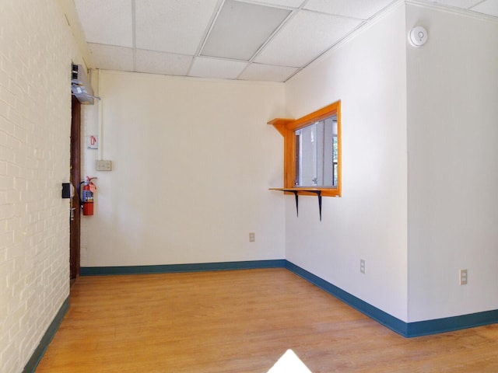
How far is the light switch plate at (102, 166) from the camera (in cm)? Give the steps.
Endpoints: (95, 165), (111, 165)
True size ≈ 19.5 cm
Size in pixels = 111 - 95 = 16 px
Focal length ≈ 330 px
Depth = focal length * true size / size in pixels = 330 * 19.5 / 16 = 402.2 cm
